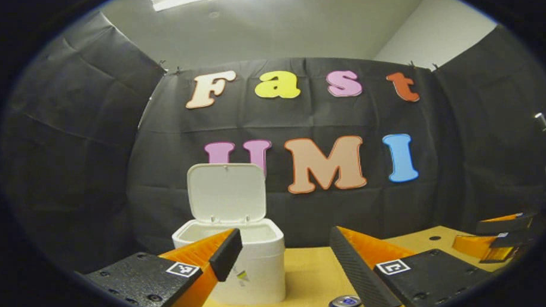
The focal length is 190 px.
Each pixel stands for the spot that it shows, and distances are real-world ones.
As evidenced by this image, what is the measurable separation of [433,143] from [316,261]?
79.6cm

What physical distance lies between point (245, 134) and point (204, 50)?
5.566 feet

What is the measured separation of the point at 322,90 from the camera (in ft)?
2.884

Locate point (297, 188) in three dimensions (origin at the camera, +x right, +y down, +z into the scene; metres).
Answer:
(0.100, 0.166, 0.768)

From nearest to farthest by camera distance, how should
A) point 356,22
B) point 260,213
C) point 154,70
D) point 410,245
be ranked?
point 260,213, point 410,245, point 154,70, point 356,22

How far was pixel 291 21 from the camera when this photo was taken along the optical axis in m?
1.434

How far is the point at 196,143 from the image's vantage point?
34.04 inches

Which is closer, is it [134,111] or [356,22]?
[134,111]

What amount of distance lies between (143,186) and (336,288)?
98.4 centimetres

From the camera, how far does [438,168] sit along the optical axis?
62.6 centimetres

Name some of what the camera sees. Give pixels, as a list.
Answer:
- can (343,306)

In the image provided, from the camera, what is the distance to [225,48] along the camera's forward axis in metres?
1.773

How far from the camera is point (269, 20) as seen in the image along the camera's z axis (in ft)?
4.618

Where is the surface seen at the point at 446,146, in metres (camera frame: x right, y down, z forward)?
(0.840, -0.038, 0.622)

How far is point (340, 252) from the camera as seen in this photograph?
111mm

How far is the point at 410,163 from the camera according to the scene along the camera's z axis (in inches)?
26.85

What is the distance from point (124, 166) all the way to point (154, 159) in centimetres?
19.3

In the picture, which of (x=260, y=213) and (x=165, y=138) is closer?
(x=260, y=213)
